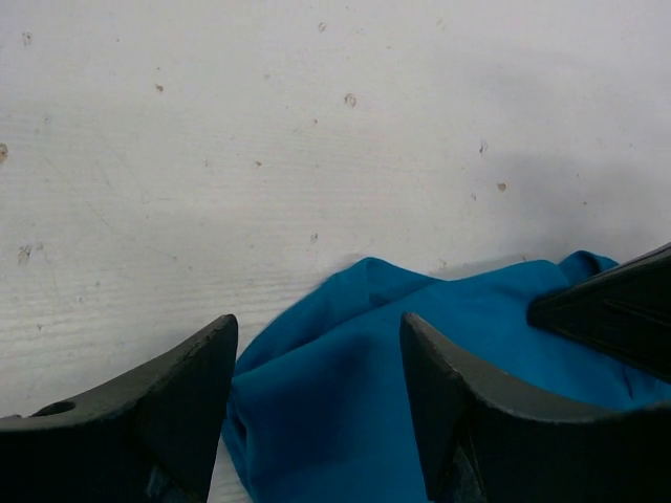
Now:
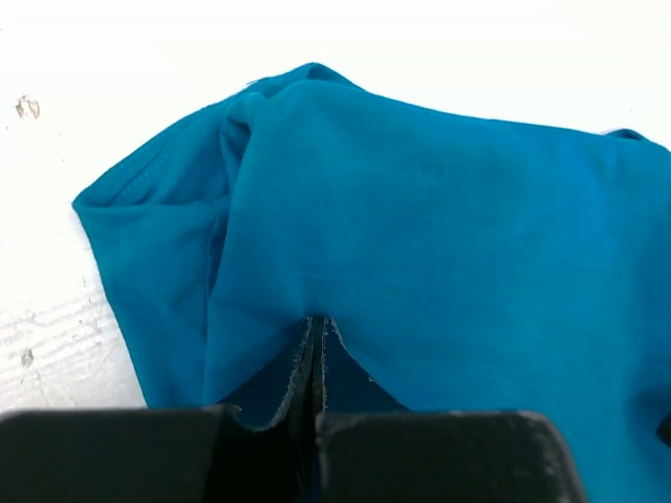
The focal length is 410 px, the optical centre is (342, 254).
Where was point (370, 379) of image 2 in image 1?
on the gripper
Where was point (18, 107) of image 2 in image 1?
[346, 98]
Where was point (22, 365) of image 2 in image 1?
[310, 238]
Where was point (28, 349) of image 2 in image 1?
[316, 231]
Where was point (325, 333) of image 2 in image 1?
on the gripper
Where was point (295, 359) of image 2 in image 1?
on the gripper
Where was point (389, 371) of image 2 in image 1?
[520, 320]
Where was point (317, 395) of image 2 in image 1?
on the gripper
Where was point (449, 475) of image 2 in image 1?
on the gripper
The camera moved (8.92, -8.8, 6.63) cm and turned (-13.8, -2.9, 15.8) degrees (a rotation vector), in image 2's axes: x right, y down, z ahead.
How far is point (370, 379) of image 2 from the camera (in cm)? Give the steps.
Match in image 1: it moves with the camera, so can't triangulate
Estimated depth ~ 8.9 cm
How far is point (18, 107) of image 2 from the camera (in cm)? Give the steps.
Match in image 1: (346, 98)
Lens distortion: small
Without the rotation = (346, 98) rotated by (13.8, 2.9, -15.8) degrees = (305, -25)
Parallax in x = 305 - 18 = 287 px
Pixels from centre = 305 - 342 = -37 px
Depth = (focal length * move right - pixels from centre * move ahead) / parallax = (410 * 8.92 - (-37) * 6.63) / 287 = (3657.2 - (-245.31)) / 287 = 3902.51 / 287 = 13.6 cm
